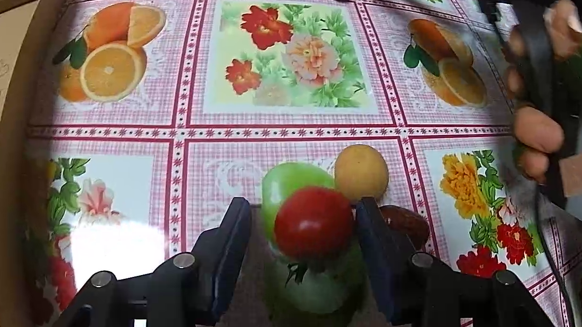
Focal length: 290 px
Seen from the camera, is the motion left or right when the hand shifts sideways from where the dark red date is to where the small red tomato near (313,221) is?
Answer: Left.
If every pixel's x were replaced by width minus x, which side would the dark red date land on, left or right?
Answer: Left.
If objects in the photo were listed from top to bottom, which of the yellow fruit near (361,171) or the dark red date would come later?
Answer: The dark red date.
